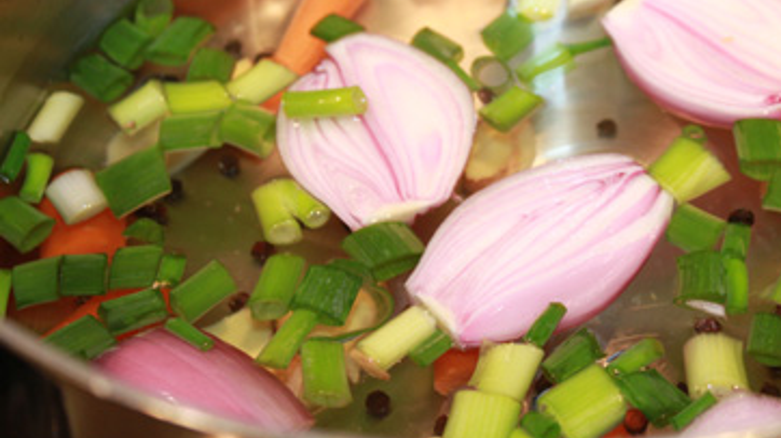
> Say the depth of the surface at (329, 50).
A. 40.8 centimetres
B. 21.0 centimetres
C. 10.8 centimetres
A. 40.8 centimetres
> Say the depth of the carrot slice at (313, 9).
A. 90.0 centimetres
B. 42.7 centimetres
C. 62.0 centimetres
B. 42.7 centimetres
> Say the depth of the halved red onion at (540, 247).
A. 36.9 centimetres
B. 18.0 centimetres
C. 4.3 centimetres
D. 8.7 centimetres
A. 36.9 centimetres
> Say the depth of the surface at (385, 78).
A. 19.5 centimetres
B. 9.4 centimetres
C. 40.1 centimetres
C. 40.1 centimetres
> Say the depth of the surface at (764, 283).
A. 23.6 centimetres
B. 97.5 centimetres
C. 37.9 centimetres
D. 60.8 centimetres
C. 37.9 centimetres
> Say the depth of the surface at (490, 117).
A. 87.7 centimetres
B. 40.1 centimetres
B. 40.1 centimetres
